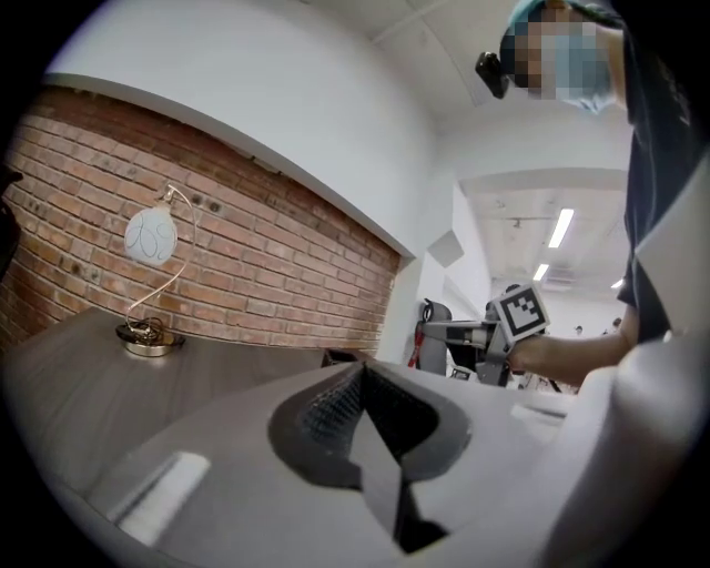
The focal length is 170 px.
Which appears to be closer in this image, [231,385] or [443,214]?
[231,385]

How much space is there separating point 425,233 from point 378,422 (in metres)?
1.134

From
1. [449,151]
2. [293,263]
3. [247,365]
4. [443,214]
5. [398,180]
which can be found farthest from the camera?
[449,151]

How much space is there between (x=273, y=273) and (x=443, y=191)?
1.189 m

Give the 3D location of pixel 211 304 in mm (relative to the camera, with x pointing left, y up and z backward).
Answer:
(494, -81, -465)

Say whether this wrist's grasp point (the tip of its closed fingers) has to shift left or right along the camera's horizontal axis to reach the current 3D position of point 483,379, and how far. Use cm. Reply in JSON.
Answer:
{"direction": "right", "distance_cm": 18.0}

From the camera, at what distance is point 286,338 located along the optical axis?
2.169ft

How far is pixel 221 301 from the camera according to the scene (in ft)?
1.603

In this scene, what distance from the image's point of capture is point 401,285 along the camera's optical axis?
1088mm

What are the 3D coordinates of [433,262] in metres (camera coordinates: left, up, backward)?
(-0.546, 0.132, -1.114)

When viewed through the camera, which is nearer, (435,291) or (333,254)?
(333,254)

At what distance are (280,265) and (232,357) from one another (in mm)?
371

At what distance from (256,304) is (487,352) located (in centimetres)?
67.7

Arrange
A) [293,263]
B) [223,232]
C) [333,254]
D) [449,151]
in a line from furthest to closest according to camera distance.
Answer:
[449,151] > [333,254] > [293,263] > [223,232]

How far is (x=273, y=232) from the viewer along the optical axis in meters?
0.597

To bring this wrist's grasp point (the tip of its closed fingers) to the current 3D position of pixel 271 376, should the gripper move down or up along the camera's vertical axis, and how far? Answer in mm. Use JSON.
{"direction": "down", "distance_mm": 221}

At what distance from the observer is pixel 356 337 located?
0.940 m

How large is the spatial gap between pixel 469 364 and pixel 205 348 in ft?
2.231

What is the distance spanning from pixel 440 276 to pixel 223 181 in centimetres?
140.3

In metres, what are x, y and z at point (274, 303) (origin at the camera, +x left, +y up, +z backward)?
(0.322, -0.089, -0.622)

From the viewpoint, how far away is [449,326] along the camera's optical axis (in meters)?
0.238

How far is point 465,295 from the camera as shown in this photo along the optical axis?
6.763 ft

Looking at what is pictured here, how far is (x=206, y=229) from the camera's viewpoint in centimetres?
43.7

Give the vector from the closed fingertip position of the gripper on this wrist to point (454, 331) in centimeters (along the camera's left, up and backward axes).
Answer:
(-14.4, -2.4, -12.1)

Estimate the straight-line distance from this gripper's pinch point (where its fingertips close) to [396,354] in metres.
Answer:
0.972

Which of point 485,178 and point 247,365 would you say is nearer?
point 247,365

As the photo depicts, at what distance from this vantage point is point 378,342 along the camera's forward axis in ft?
3.537
